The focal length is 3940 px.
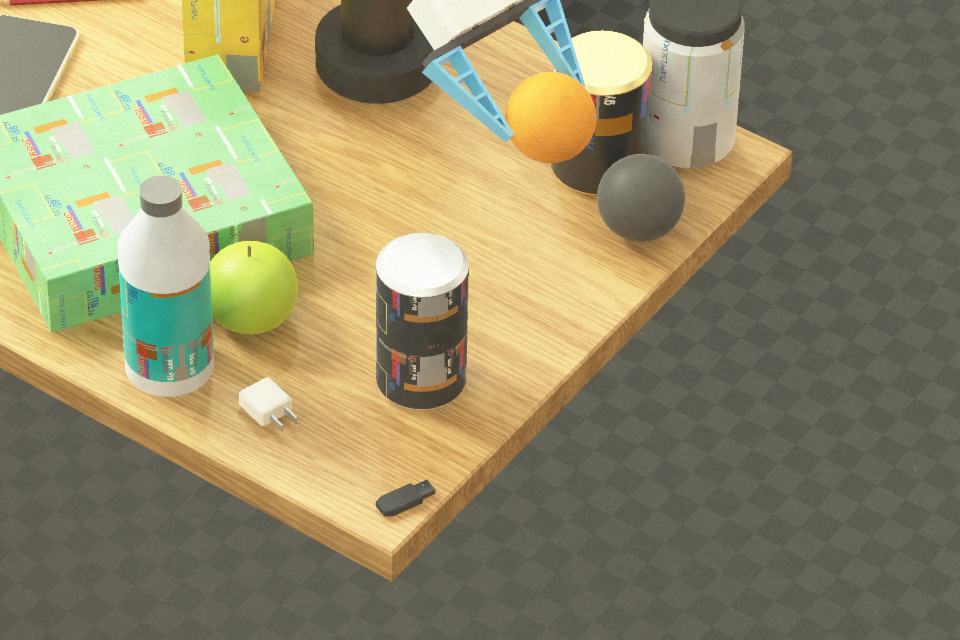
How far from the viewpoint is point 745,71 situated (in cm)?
445.8

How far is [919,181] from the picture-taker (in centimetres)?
433.0

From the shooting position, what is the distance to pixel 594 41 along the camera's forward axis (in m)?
2.99

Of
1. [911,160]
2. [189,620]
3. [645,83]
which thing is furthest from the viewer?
[911,160]

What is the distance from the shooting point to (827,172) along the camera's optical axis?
4338 millimetres

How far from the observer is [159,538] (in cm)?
392.9

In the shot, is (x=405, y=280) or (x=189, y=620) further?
(x=189, y=620)

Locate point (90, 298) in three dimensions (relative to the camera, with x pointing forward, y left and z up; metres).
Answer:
(2.907, 0.287, 0.016)

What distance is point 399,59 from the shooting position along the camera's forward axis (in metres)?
3.09

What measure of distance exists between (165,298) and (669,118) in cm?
45.1

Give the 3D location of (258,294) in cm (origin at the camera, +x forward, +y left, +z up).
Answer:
(287.3, 16.1, 1.9)

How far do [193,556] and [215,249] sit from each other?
102.7 centimetres

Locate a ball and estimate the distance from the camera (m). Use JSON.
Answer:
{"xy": [641, 198], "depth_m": 2.949}

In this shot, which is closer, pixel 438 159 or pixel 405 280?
pixel 405 280

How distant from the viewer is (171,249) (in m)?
2.78

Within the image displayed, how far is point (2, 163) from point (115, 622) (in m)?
0.97

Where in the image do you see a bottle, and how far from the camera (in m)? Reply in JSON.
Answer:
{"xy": [166, 294], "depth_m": 2.797}

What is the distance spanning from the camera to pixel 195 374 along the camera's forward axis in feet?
9.39

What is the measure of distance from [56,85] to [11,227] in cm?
20.9
